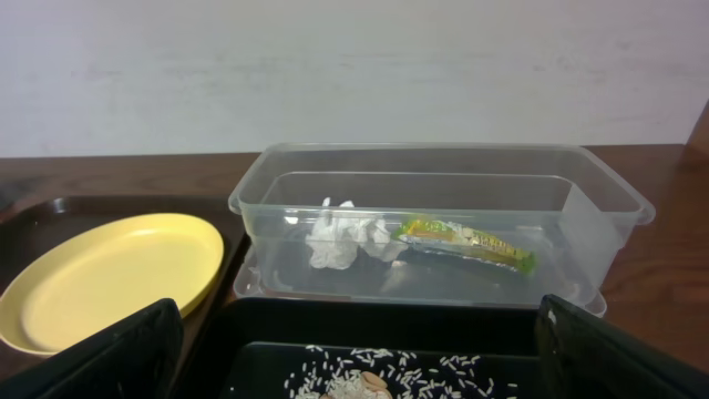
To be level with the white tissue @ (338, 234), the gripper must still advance 0.177 m.
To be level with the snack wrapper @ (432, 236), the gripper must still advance 0.173 m.
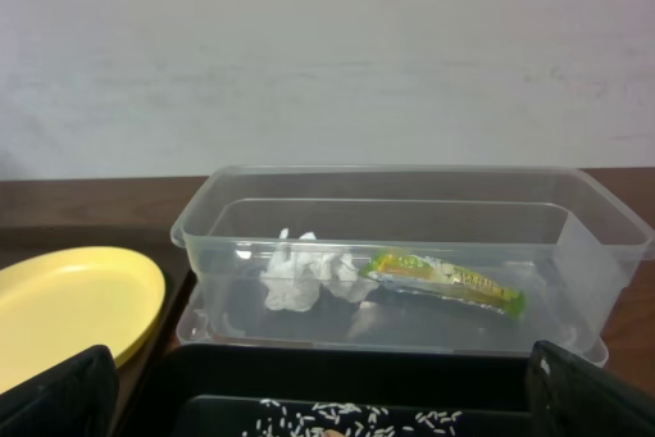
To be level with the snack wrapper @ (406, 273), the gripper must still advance 0.173 m.
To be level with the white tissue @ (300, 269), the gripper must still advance 0.176 m.
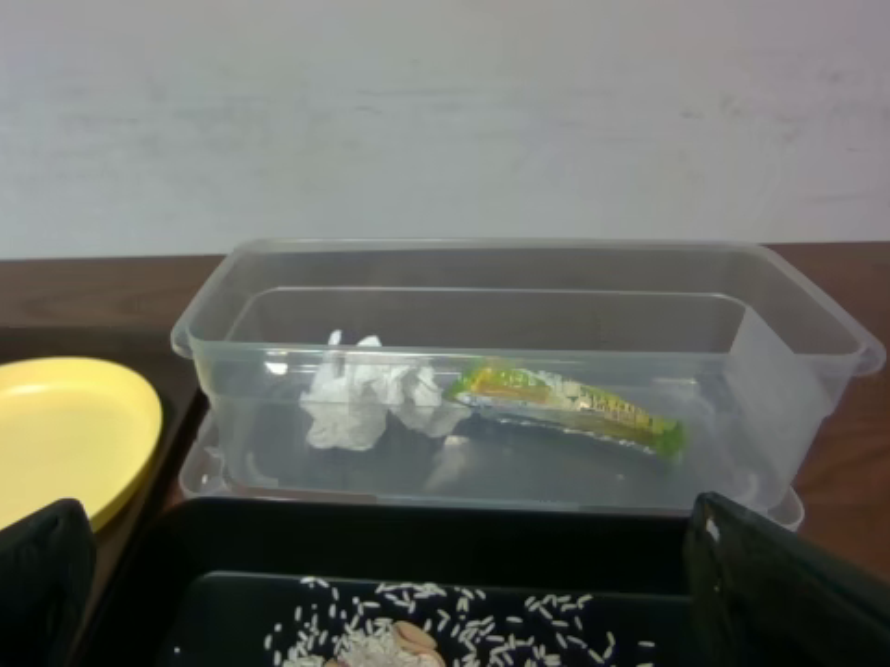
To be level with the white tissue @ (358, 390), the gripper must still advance 0.176 m.
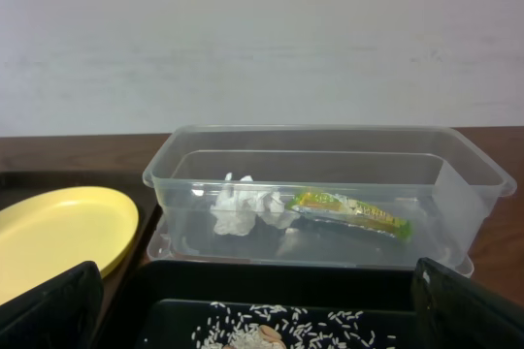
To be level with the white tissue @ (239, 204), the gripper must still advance 0.176 m.
